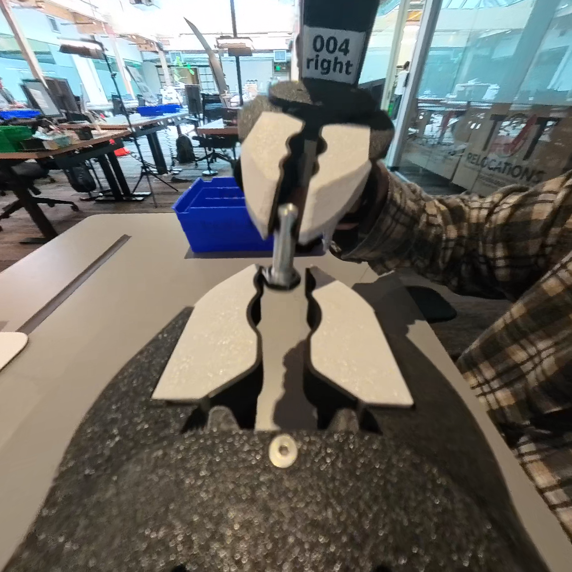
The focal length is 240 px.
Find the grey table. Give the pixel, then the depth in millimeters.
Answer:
(93, 294), 410 millimeters

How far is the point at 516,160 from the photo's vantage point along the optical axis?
2.148m

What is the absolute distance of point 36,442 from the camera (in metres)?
0.235

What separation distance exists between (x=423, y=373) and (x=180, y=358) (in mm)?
73

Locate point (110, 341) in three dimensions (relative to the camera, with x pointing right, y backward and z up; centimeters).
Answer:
(-24.3, -33.1, -7.7)

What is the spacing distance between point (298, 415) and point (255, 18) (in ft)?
22.754

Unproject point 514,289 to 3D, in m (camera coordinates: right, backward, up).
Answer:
(0.297, -0.312, -0.005)

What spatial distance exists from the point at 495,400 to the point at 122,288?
1.843 ft

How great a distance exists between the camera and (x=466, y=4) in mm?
2616

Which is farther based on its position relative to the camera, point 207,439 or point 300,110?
point 300,110

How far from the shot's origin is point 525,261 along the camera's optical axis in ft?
0.936

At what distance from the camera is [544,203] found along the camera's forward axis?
26.8cm

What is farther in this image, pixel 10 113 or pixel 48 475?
pixel 10 113

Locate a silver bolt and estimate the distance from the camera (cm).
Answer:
(283, 245), 10.1 cm

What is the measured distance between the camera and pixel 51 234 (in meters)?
2.025

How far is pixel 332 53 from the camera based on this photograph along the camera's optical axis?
6.18 inches

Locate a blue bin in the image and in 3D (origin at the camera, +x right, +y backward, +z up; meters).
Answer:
[213,222], at (-0.141, -0.467, 0.123)

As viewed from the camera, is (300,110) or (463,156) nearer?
(300,110)

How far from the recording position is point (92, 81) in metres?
4.926

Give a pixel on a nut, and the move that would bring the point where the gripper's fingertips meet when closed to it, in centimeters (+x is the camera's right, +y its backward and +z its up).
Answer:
(278, 276), offset (-0.2, 3.6, -0.6)

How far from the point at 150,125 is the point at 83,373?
3.843 metres
